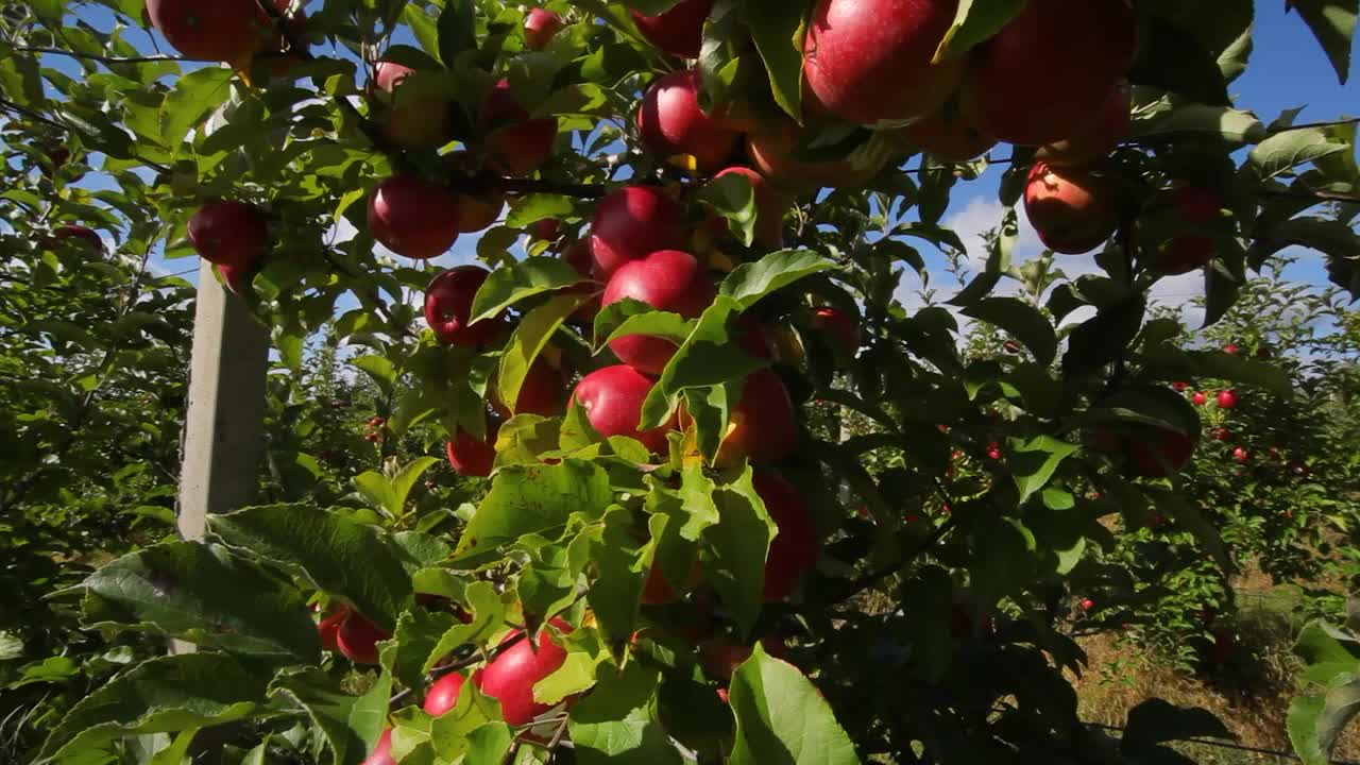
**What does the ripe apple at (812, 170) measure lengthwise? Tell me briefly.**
Around 72 millimeters long.

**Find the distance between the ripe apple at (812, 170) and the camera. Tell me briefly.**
About 517 millimeters.

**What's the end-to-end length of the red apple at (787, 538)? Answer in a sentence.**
I make the red apple at (787, 538) about 62 millimeters.

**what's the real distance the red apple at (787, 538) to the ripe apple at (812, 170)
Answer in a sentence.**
The distance is about 194 millimeters.

